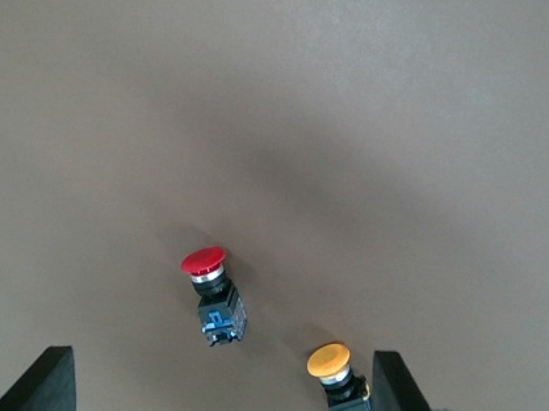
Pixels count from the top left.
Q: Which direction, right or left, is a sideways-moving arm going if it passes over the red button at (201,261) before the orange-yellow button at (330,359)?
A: right
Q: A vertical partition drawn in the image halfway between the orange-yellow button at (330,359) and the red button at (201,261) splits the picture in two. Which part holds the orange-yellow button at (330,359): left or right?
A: right
